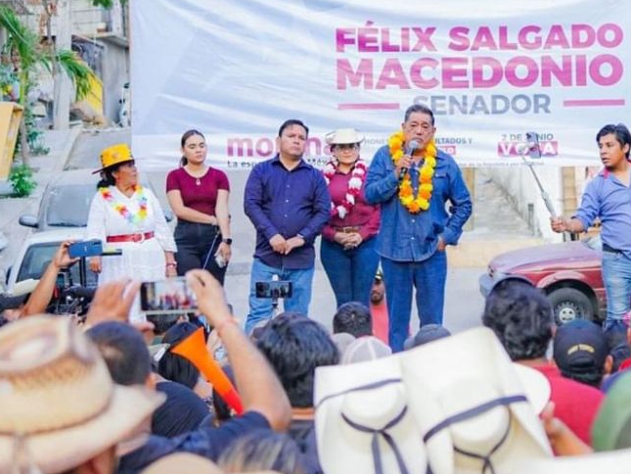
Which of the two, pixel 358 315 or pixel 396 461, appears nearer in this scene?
pixel 396 461

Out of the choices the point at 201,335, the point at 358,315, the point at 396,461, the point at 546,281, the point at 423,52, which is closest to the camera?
the point at 396,461

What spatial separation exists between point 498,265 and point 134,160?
252 inches

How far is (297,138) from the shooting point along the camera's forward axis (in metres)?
9.58

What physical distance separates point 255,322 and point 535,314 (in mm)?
5044

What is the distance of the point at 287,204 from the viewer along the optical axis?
9.61m

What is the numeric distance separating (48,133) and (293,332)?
28.8 metres

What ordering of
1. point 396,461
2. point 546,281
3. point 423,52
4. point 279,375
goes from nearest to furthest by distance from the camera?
1. point 396,461
2. point 279,375
3. point 423,52
4. point 546,281

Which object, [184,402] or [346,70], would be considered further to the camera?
[346,70]

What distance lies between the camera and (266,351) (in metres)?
4.37

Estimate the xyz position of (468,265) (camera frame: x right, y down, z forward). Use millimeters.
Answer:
(2488, 472, 21100)

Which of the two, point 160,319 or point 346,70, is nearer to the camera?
point 160,319

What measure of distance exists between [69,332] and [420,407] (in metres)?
0.90

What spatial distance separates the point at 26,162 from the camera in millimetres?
28483

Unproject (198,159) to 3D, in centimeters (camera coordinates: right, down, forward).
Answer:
(-91, -61, 1019)

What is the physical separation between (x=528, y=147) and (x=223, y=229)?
108 inches

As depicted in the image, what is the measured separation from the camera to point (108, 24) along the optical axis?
136ft

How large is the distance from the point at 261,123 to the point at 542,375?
7.20 metres

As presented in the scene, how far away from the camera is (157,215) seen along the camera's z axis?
944 cm

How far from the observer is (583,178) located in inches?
871

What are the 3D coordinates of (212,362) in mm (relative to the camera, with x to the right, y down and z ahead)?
(-395, 484, 5047)

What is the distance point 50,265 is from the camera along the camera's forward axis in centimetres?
577

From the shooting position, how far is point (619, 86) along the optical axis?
10742mm
